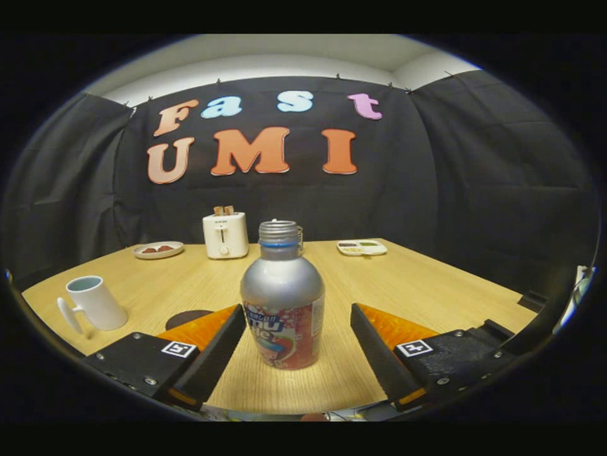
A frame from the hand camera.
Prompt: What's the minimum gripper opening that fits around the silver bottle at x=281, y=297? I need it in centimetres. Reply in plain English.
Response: The silver bottle at x=281, y=297 is approximately 6.8 centimetres in width.

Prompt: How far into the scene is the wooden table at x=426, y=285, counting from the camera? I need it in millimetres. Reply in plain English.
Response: From the viewpoint of this photo, the wooden table at x=426, y=285 is 346 millimetres away.

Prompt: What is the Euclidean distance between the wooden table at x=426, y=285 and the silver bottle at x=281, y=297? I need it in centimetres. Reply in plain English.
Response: Between the wooden table at x=426, y=285 and the silver bottle at x=281, y=297, the distance is 35.9 centimetres.

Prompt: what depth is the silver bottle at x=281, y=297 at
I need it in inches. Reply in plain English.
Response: The silver bottle at x=281, y=297 appears at a camera distance of 5.7 inches.

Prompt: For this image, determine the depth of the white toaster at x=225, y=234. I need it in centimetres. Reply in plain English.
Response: Measured from the camera, the white toaster at x=225, y=234 is 67.5 centimetres away.

